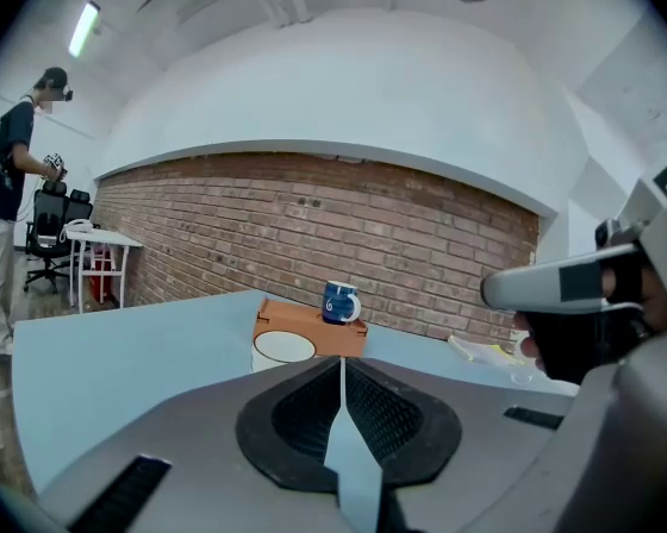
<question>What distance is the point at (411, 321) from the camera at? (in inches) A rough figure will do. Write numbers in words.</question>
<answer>Twenty-six inches.</answer>
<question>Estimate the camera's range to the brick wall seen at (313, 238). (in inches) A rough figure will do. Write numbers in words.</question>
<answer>Thirty inches.</answer>
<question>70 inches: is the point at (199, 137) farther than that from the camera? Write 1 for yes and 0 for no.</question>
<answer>0</answer>
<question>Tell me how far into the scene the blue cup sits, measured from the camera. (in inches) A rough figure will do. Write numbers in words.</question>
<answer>Fifteen inches.</answer>
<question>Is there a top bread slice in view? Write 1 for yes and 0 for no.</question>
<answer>0</answer>
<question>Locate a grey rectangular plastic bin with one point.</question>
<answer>No grey rectangular plastic bin visible.</answer>
